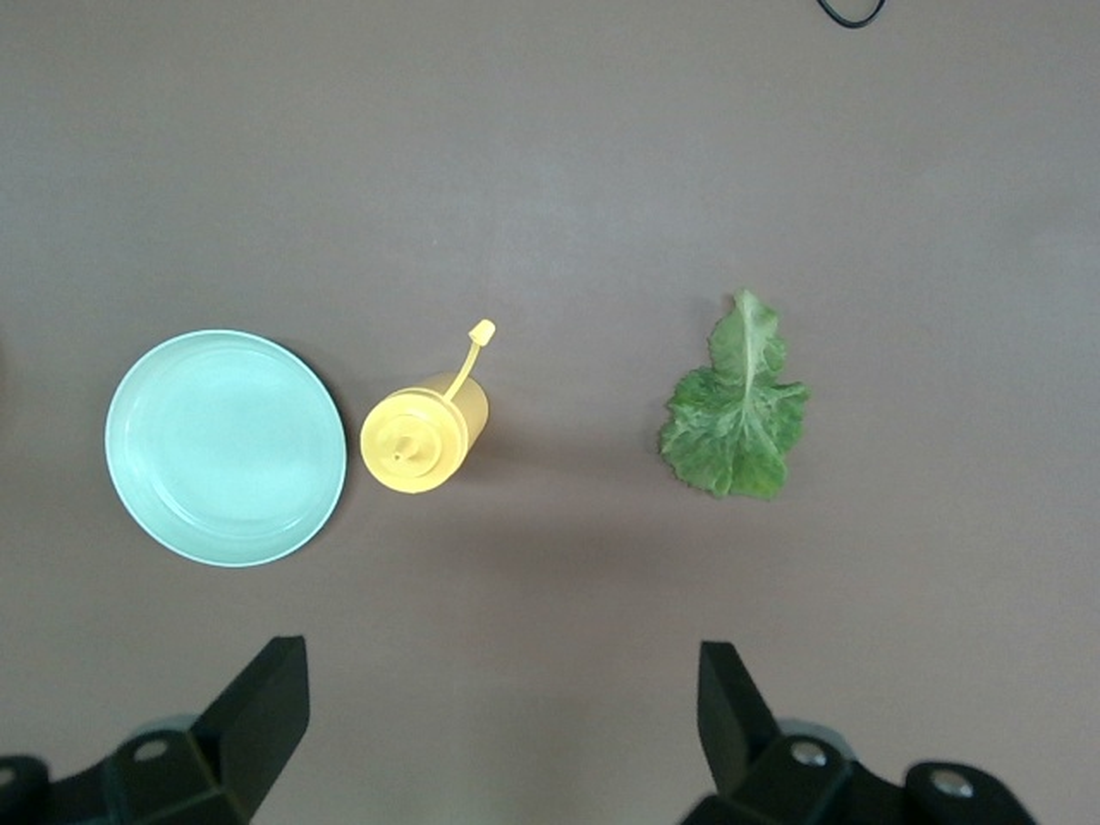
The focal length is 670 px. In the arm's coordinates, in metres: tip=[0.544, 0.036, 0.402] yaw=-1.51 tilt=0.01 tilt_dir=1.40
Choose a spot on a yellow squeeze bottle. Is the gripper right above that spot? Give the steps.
Yellow squeeze bottle: at (423, 437)
Where the gripper would land: (539, 431)
Error right in the picture: about -0.066 m
Error up in the picture: about 0.021 m
Picture right, in the arm's axes = (cos(yaw), sin(yaw)) = (cos(-1.51), sin(-1.51)) = (0.061, -0.998)
Picture up, in the arm's axes = (-sin(yaw), cos(yaw)) = (0.998, 0.061)
Move = error right * picture right + error up * picture up = -0.066 * (0.061, -0.998) + 0.021 * (0.998, 0.061) = (0.017, 0.067) m
Goal = tip + move = (0.544, 0.036) + (0.017, 0.067) = (0.561, 0.103) m
Length of the move = sqrt(0.017^2 + 0.067^2) = 0.069 m
Lined up (within 0.02 m)? 0.069 >= 0.02, so no
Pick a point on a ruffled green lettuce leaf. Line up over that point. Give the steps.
Ruffled green lettuce leaf: at (738, 404)
Where the gripper would land: (539, 431)
Error right in the picture: about 0.163 m
Error up in the picture: about 0.023 m
Picture right, in the arm's axes = (cos(yaw), sin(yaw)) = (cos(-1.51), sin(-1.51)) = (0.061, -0.998)
Picture up, in the arm's axes = (-sin(yaw), cos(yaw)) = (0.998, 0.061)
Move = error right * picture right + error up * picture up = 0.163 * (0.061, -0.998) + 0.023 * (0.998, 0.061) = (0.033, -0.161) m
Goal = tip + move = (0.544, 0.036) + (0.033, -0.161) = (0.577, -0.125) m
Length of the move = sqrt(0.033^2 + (-0.161)^2) = 0.164 m
Already lined up (within 0.02 m)? 0.164 >= 0.02, so no
